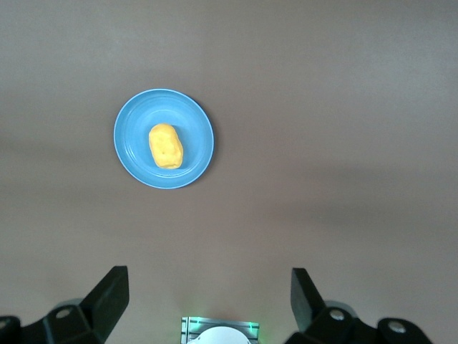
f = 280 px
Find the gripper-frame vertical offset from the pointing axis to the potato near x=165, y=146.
up by 6.8 cm
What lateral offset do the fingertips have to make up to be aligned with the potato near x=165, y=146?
left by 10.8 cm
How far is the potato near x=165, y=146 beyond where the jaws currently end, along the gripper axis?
36.9 cm
